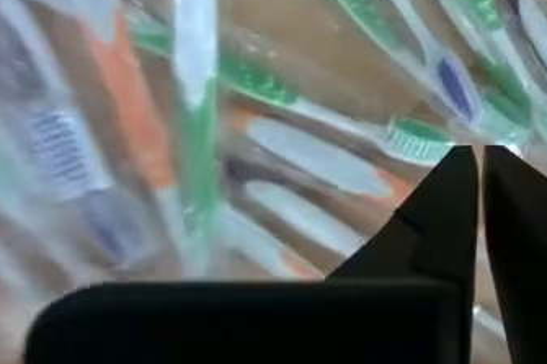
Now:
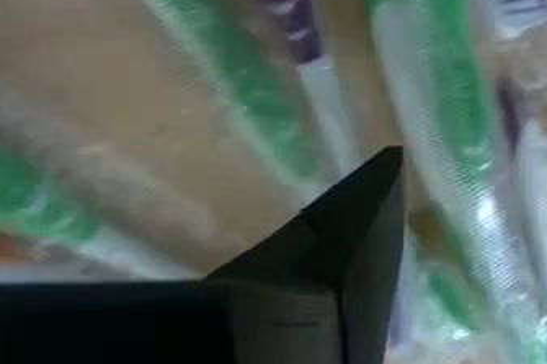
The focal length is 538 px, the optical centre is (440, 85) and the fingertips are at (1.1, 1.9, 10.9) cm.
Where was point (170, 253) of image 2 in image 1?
[337, 108]
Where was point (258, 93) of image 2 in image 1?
[360, 0]
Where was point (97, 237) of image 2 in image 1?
[298, 101]
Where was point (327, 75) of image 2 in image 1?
out of view
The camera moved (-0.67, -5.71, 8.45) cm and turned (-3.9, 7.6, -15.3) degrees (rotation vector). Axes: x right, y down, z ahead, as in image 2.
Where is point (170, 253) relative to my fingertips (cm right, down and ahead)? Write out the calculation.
Same point in image 1: (337, 108)
Lens distortion: small
Without the rotation = (337, 108) rotated by (3.9, -7.6, 15.3) degrees = (264, 33)
Parallax in y = 33 - 253 = -220 px
Pixels from centre = 33 - 85 = -52 px
Depth = (focal length * move down - pixels from centre * move ahead) / parallax = (538 * (-5.71) - (-52) * 8.45) / (-220) = (-3071.98 - (-439.4)) / (-220) = -2632.58 / (-220) = 12.0 cm
Right of the camera = (x - centre x) * depth / focal length = (170 - 440) * 12.0 / 538 = -6.0 cm
Down from the camera = (y - centre y) * depth / focal length = (253 - 85) * 12.0 / 538 = 3.7 cm
Offset = (right, down, depth) - fingertips = (-6.0, 3.7, 12.0) - (1.1, 1.9, 10.9) = (-7.1, 1.8, 1.1) cm
Would closing now pinch that exact spot? no
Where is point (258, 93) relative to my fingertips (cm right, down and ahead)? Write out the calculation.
Same point in image 1: (360, 0)
Lens distortion: small
Without the rotation = (360, 0) rotated by (3.9, -7.6, 15.3) degrees = (316, -69)
Parallax in y = -69 - 93 = -162 px
Pixels from centre = -69 - 85 = -154 px
Depth = (focal length * move down - pixels from centre * move ahead) / parallax = (538 * (-5.71) - (-154) * 8.45) / (-162) = (-3071.98 - (-1301.3)) / (-162) = -1770.68 / (-162) = 10.9 cm
Right of the camera = (x - centre x) * depth / focal length = (258 - 440) * 10.9 / 538 = -3.7 cm
Down from the camera = (y - centre y) * depth / focal length = (93 - 85) * 10.9 / 538 = 0.2 cm
Offset = (right, down, depth) - fingertips = (-3.7, 0.2, 10.9) - (1.1, 1.9, 10.9) = (-4.8, -1.7, 0.0) cm
Would closing now pinch that exact spot? maybe
